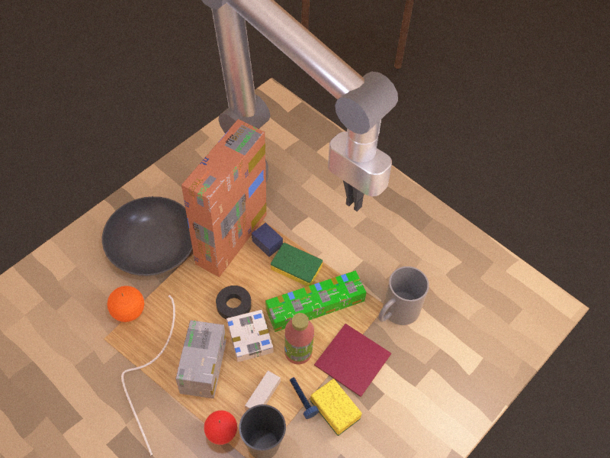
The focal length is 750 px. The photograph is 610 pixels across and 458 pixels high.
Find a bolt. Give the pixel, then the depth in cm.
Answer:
[309, 409], 138.4 cm

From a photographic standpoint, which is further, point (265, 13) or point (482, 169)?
point (482, 169)

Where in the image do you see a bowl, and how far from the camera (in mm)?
[147,236], 1610 mm

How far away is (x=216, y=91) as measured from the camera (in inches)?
112.88

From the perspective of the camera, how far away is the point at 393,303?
1.443 meters

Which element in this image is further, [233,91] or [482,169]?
[482,169]

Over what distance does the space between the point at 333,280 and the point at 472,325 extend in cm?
29.6

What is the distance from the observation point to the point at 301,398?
4.613 feet

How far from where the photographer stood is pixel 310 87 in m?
2.894

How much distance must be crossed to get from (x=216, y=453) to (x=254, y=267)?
394 millimetres

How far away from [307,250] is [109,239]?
0.417 meters

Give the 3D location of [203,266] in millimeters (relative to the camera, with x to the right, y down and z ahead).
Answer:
(-210, 77, 1559)

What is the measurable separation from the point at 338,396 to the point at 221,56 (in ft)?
2.195

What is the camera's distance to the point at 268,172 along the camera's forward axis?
1.718 metres

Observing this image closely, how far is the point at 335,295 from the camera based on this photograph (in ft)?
4.926

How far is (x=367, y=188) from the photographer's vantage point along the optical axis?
1.365 meters

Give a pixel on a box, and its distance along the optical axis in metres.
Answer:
(226, 197), 1.395 metres

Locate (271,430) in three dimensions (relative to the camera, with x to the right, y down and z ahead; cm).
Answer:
(-6.2, 36.8, 137.5)

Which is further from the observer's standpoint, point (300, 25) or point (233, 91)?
point (233, 91)

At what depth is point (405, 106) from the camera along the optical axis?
112.43 inches
